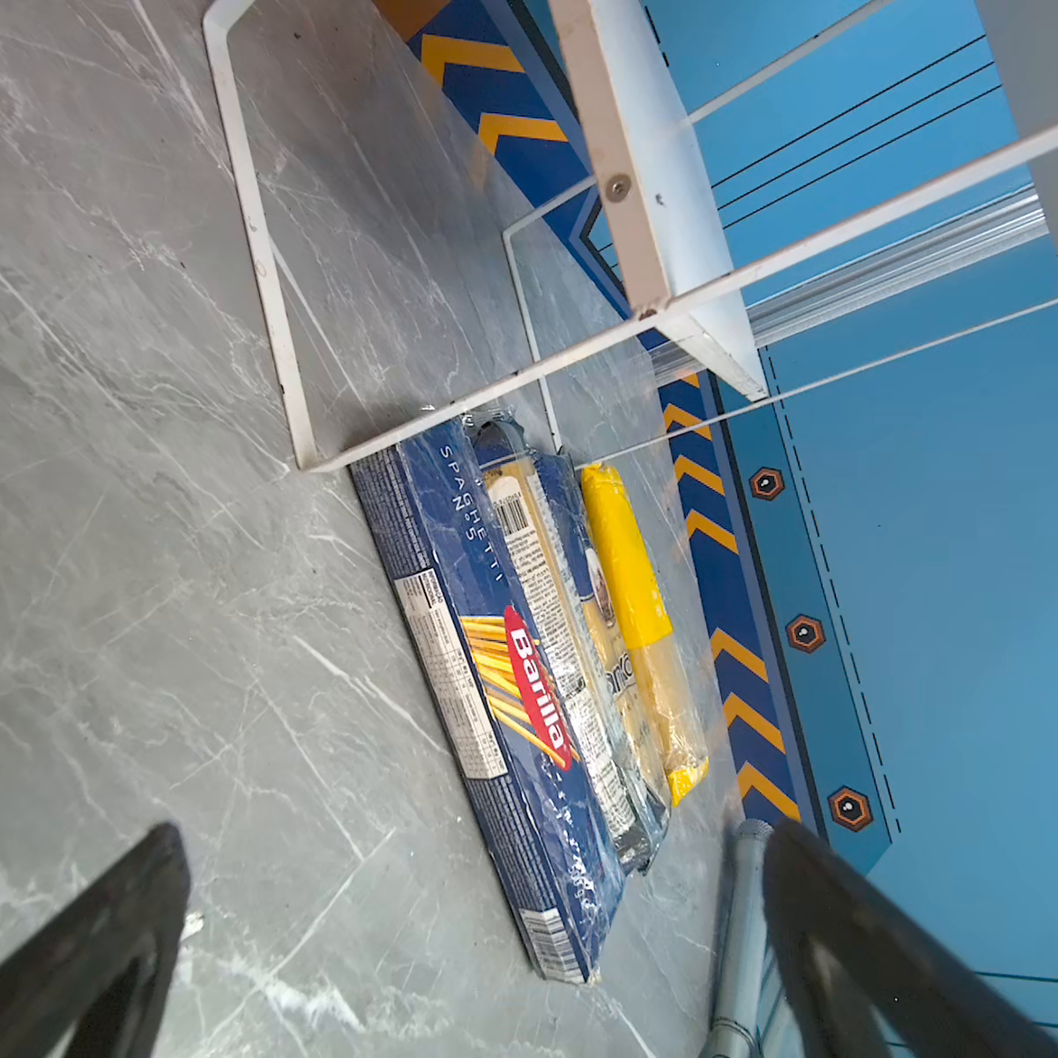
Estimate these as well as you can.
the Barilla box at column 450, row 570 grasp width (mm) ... 59
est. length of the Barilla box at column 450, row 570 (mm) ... 261
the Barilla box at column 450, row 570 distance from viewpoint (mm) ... 275
